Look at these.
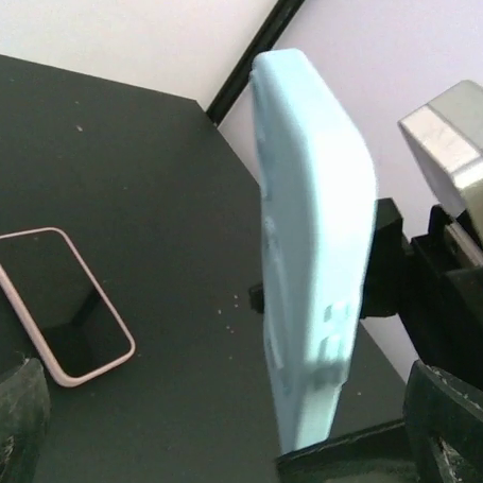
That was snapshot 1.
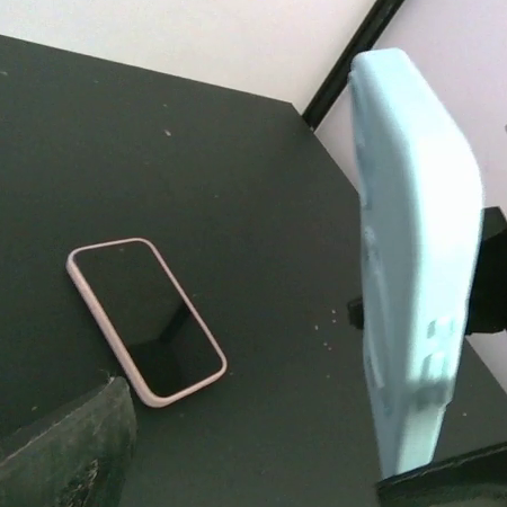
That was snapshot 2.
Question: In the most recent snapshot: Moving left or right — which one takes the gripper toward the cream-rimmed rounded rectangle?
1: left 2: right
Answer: 1

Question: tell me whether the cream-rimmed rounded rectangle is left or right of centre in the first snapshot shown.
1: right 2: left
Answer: 2

